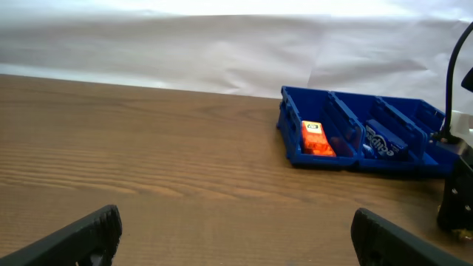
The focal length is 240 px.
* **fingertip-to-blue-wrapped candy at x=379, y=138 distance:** 40.8 cm
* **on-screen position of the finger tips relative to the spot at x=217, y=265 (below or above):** above
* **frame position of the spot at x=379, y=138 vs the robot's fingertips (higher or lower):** higher
